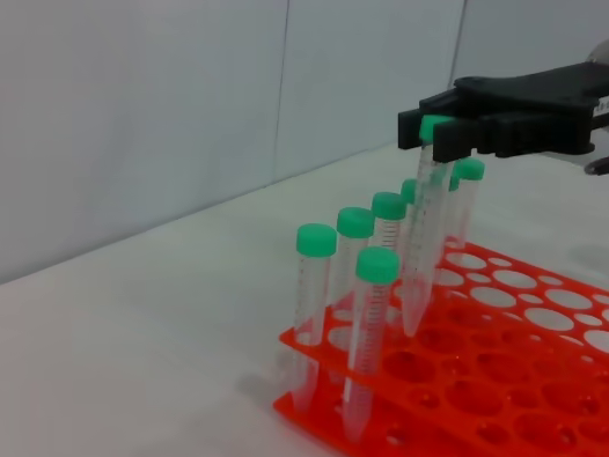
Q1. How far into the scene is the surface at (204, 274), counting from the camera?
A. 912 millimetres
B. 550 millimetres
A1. B.

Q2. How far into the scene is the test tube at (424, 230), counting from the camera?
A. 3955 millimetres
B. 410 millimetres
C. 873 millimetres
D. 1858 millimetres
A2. B.

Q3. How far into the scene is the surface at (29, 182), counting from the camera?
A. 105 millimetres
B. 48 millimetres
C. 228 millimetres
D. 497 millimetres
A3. D.

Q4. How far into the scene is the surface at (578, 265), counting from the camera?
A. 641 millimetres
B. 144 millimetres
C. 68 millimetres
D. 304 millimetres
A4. A.

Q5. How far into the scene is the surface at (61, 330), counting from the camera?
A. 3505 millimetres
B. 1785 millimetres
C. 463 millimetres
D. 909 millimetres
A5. C.

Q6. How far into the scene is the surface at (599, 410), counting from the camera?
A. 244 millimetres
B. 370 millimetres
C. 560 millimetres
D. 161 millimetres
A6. B.

